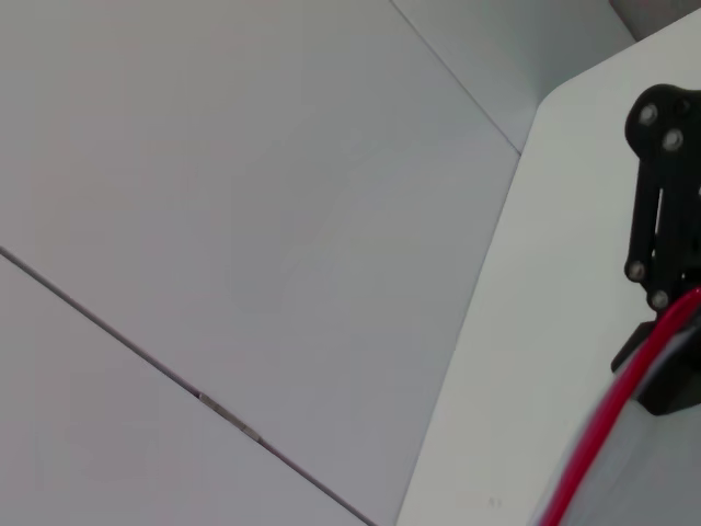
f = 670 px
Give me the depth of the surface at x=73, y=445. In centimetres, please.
Along the camera's viewing axis, the surface at x=73, y=445 is 33.2 cm out.
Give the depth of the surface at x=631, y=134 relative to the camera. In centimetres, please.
The z-distance from the camera to the surface at x=631, y=134 is 14.6 cm.
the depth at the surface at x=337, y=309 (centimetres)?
In camera coordinates, the surface at x=337, y=309 has a depth of 45.8 cm.
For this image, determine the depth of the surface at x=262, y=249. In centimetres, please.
Looking through the camera, the surface at x=262, y=249 is about 43.1 cm away.
